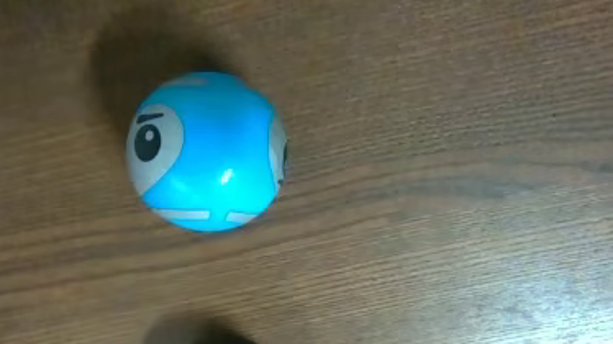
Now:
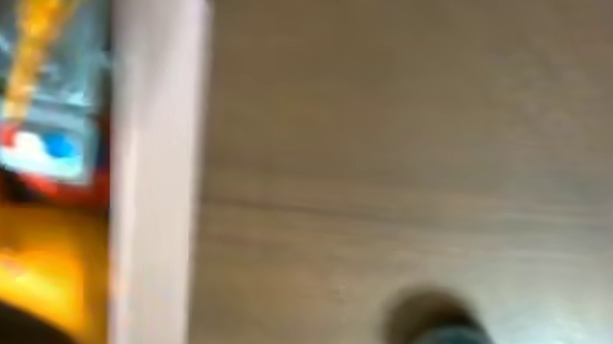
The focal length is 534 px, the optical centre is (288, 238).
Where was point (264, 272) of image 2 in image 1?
out of view
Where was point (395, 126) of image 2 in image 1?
[74, 156]
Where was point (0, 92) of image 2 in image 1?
out of view
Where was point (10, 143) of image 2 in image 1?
out of view
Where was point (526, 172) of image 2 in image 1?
hidden
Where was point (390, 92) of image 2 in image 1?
[54, 121]
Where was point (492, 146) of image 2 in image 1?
hidden
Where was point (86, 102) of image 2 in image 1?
out of view
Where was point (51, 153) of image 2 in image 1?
out of view
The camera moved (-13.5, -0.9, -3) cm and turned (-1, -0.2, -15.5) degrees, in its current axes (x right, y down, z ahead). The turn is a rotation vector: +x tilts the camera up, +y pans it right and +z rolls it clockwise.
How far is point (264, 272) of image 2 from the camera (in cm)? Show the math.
Same point in image 1: out of view, so can't triangulate
Estimated depth ≈ 29.2 cm
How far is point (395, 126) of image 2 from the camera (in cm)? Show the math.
Same point in image 1: (74, 156)
Lens distortion: small
Without the rotation = (74, 156) rotated by (1, 0.2, 15.5) degrees = (106, 92)
Shift in x = 106 − 395 = -289 px
Pixels from centre = 106 − 288 = -182 px
Depth = (focal length × move right − pixels from centre × move ahead) / shift = (534 × (-13.5) − (-182) × (-3)) / (-289) = (-7209 − 546) / (-289) = -7755 / (-289) = 26.8 cm
